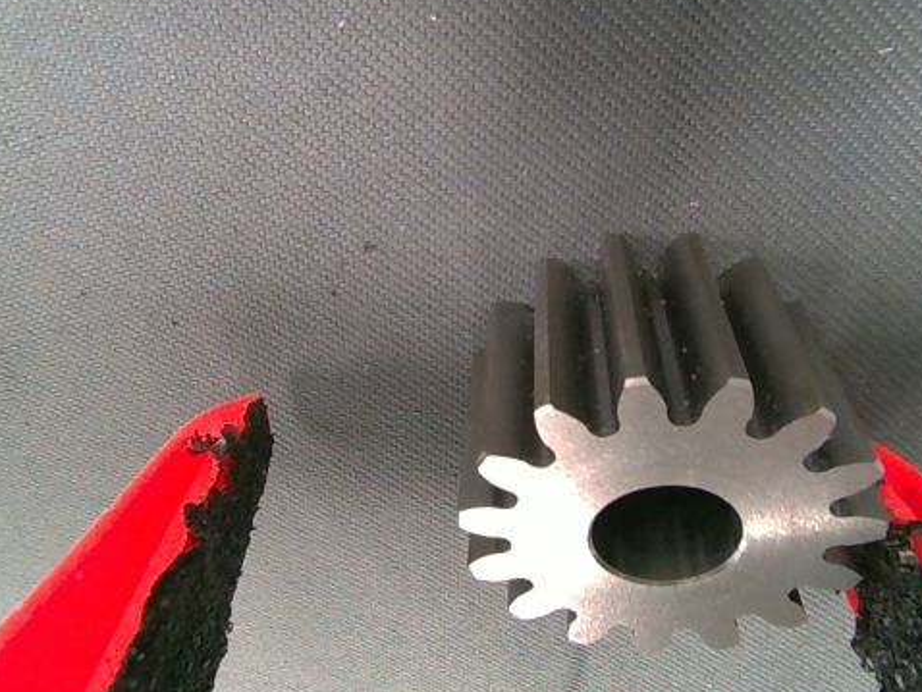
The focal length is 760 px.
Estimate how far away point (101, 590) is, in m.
0.065
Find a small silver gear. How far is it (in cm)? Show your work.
Position in the image: (672, 469)
Opposite edges: (469, 444), (868, 444)
Size in the image = 868 - 469 = 399 px
Physical size ~ 3.8 cm
Distance = focal length * physical size / size in the image = 760 * 3.8 / 399 = 7.2 cm
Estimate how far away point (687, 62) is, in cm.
7.5
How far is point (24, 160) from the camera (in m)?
0.087
